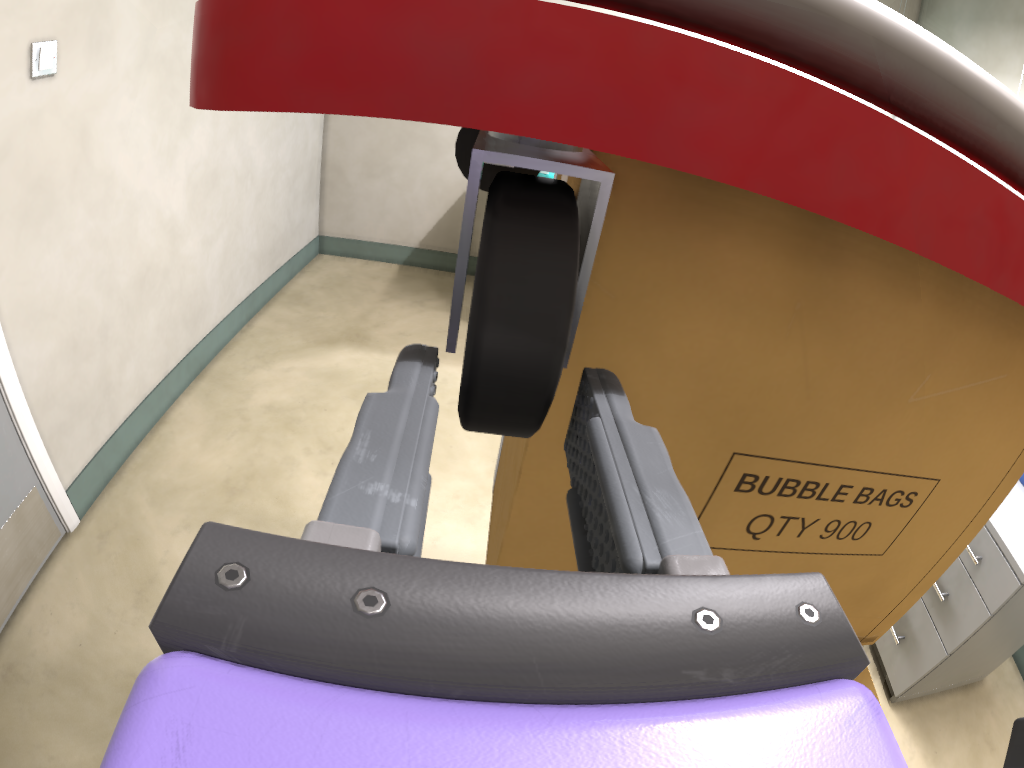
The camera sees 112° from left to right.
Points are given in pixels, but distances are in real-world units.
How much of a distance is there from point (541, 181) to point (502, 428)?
72mm

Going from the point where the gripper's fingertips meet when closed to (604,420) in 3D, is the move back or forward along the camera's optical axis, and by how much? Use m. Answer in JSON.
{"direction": "back", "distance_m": 0.030}

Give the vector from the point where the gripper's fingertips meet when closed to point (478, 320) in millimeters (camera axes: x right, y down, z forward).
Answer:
(-6, -20, -25)

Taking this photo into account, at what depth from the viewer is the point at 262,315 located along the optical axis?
7.559 ft

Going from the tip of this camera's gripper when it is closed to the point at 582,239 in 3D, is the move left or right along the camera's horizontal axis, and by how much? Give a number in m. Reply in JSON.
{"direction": "right", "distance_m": 0.023}

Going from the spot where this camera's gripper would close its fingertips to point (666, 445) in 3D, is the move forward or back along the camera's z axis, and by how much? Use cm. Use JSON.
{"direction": "forward", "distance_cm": 13.6}

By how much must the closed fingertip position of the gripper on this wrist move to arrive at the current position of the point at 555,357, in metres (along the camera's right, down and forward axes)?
(0.013, -0.011, -0.022)

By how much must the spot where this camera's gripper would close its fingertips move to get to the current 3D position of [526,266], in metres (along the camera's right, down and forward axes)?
(0.006, -0.033, -0.027)

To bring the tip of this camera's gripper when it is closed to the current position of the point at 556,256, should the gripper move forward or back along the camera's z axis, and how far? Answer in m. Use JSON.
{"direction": "back", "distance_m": 0.026}

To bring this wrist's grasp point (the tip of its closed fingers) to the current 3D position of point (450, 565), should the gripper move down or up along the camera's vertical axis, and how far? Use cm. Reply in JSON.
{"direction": "down", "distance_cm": 1.9}

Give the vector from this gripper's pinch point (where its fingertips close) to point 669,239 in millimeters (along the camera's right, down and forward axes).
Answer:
(73, -70, 71)

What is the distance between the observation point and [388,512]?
85mm

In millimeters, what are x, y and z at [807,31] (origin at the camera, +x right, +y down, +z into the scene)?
(71, -84, 92)

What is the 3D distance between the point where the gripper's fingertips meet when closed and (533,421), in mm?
12

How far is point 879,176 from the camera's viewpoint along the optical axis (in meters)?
0.099

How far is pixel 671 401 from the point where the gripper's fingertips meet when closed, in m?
0.148

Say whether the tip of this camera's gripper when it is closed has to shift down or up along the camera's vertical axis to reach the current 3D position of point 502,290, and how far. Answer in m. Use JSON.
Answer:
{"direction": "up", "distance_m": 0.027}

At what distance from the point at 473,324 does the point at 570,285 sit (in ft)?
0.085

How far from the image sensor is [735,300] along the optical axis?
23.9cm

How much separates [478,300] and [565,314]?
22mm
